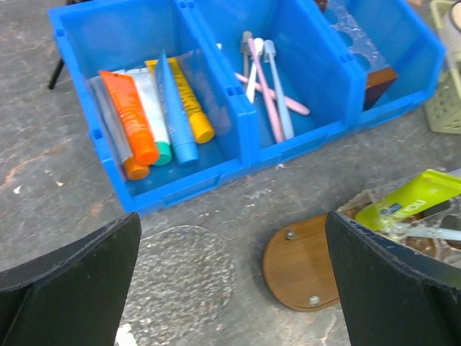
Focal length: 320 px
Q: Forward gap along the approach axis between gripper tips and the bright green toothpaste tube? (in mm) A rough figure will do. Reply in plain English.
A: 91 mm or so.
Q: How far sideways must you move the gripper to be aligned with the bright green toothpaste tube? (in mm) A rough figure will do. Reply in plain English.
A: 175 mm to the right.
